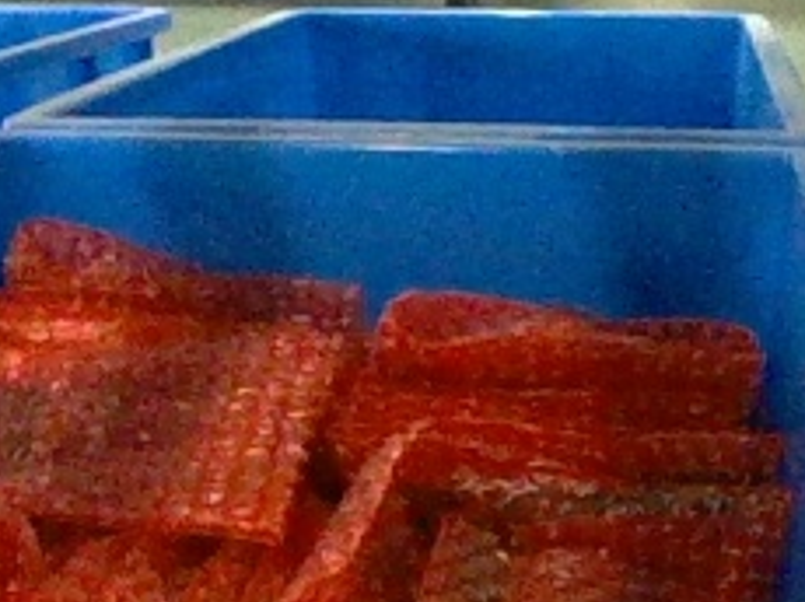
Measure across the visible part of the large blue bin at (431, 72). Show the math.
Real size ≈ 34.2 cm
Edges: (149, 66), (800, 80)
Size in pixels = sqrt((800 - 149)^2 + (80 - 66)^2) = 651 px
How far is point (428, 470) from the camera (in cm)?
42.9
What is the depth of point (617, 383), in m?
0.47
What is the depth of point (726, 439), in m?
0.47
